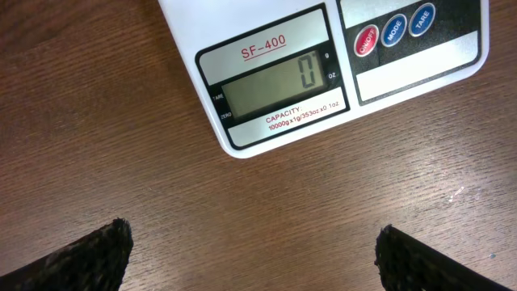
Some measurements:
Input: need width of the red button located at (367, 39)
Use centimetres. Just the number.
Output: 1.1
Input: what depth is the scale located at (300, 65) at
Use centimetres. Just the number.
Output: 13.6
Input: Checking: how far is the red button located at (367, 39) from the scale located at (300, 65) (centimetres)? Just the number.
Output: 3.6
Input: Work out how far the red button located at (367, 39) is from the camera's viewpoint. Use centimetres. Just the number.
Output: 13.3
